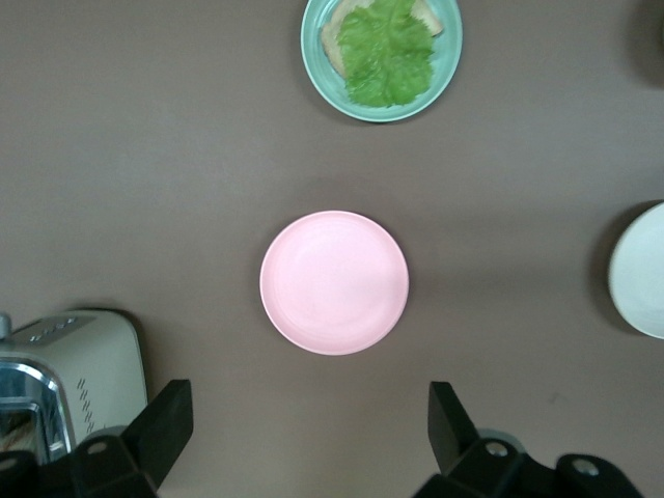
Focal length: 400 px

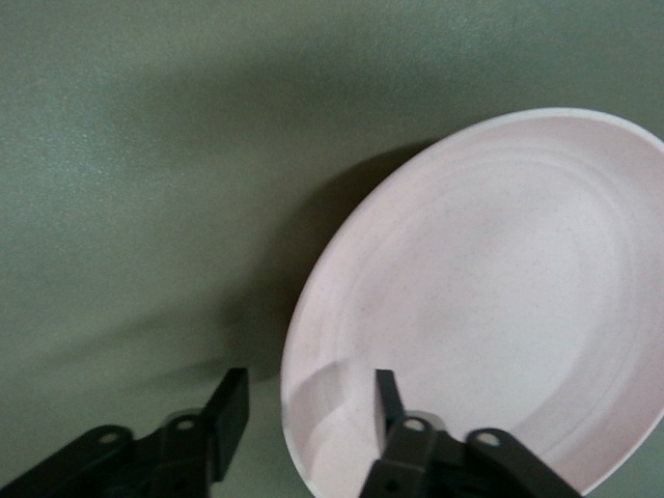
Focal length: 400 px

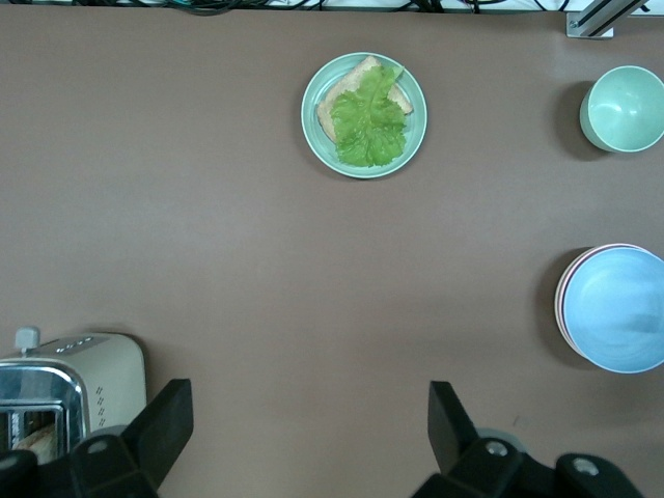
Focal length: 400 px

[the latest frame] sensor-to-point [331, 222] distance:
25.3 inches
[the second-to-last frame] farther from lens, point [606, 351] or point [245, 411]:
Point [606, 351]
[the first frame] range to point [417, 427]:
23.4 inches
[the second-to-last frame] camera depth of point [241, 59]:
5.2 inches
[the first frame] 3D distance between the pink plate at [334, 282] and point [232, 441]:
11.4 inches
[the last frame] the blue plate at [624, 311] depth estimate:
25.4 inches
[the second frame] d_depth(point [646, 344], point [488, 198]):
1.5 inches
